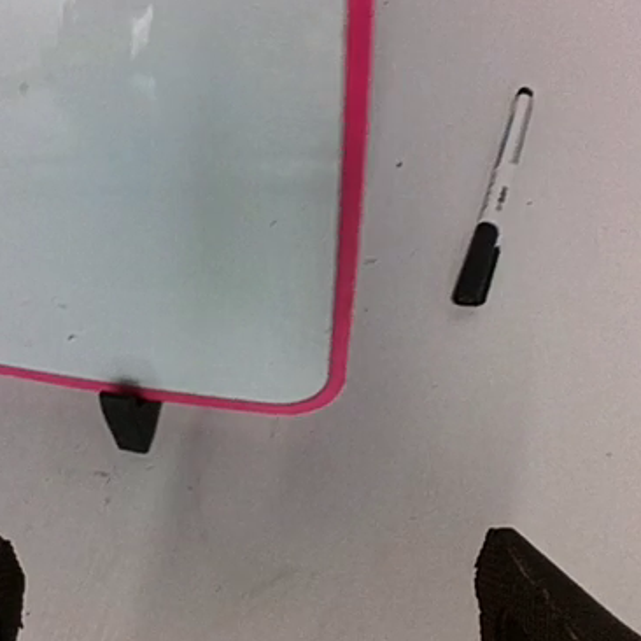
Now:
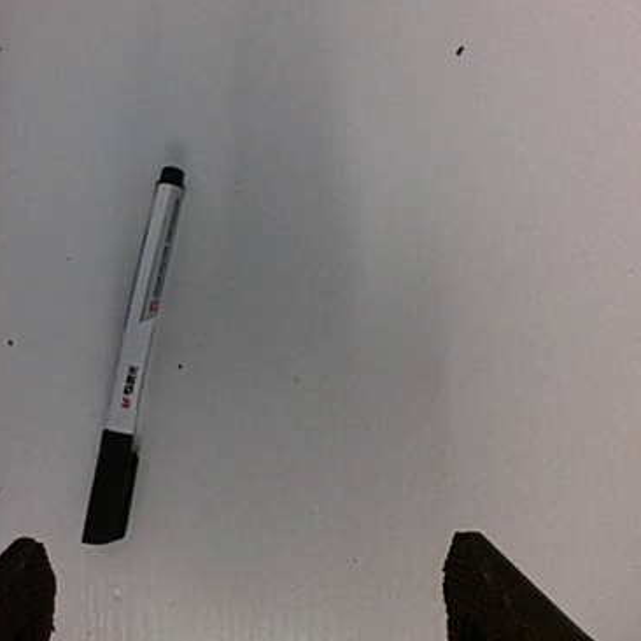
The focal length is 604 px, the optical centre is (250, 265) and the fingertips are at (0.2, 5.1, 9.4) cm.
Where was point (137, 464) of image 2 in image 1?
[498, 255]
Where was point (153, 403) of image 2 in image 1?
[510, 219]
